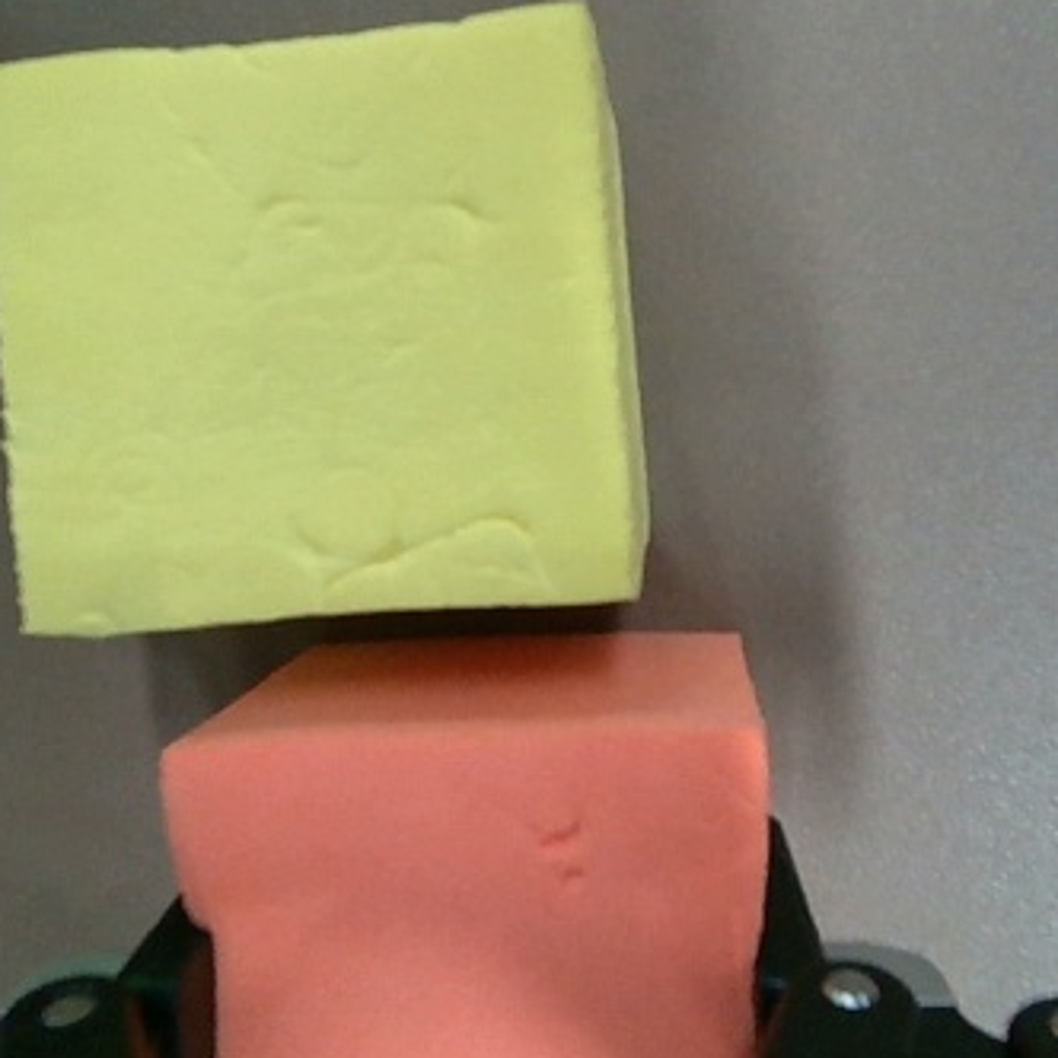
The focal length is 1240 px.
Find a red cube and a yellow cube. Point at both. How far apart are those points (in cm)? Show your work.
Red cube: pixel (476, 874), depth ≈ 12.3 cm
Yellow cube: pixel (317, 361), depth ≈ 12.3 cm
Difference in the image plane ≈ 5.4 cm
Depth difference = 12.3 - 12.3 = 0.0 cm
Total distance = √(difference in the image plane² + depth difference²) = √(5.4² + 0.0²) = 5.4 cm
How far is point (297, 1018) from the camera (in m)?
0.12
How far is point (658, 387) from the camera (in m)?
0.18
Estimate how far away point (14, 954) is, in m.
0.19
